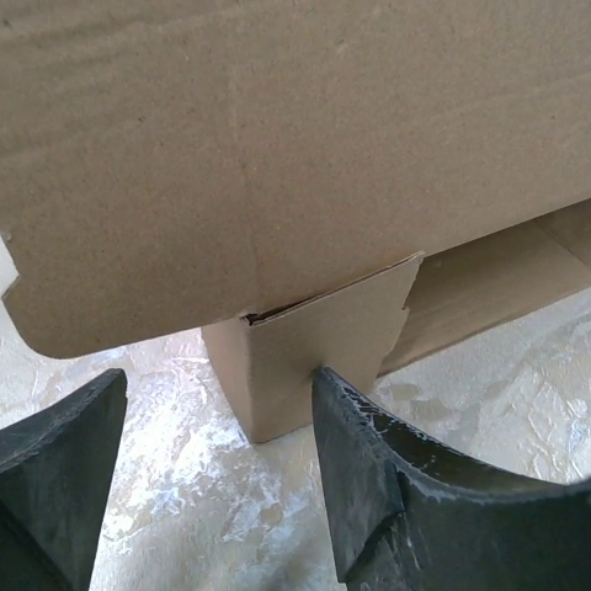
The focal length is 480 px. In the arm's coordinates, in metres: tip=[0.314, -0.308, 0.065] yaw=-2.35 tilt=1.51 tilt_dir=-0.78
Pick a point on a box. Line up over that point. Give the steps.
Box: pixel (191, 163)
Going straight down, the gripper lands at: (218, 380)
Error right in the picture: about 0.004 m
Error up in the picture: about 0.000 m
Picture right, in the arm's axes = (cos(yaw), sin(yaw)) = (cos(-2.35), sin(-2.35)) = (-0.703, -0.711)
Picture up, in the arm's axes = (-sin(yaw), cos(yaw)) = (0.711, -0.703)
Move = error right * picture right + error up * picture up = 0.004 * (-0.703, -0.711) + 0.000 * (0.711, -0.703) = (-0.003, -0.003) m
New position = tip + move = (0.314, -0.308) + (-0.003, -0.003) = (0.311, -0.311) m
Distance to move = sqrt((-0.003)^2 + (-0.003)^2) = 0.004 m
Lined up before moving (within 0.02 m)? 0.004 < 0.02, so yes
